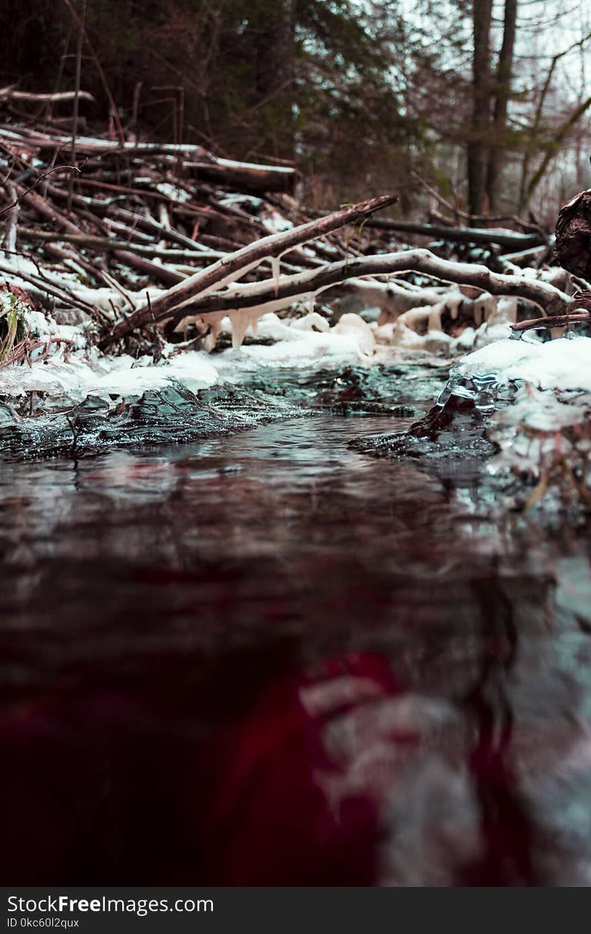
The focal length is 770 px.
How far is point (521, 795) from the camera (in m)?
0.926
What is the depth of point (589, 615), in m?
1.081
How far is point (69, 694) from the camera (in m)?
0.996
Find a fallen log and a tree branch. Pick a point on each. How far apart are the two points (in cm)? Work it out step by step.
Fallen log: at (378, 266), depth ≈ 269.2 cm
Tree branch: at (242, 265), depth ≈ 273.8 cm
Difference across the image ≈ 48.0 cm
Depth difference = 273.8 − 269.2 = 4.6 cm
Total distance = √(difference across the image² + depth difference²) = √(48.0² + 4.6²) = 48.2 cm
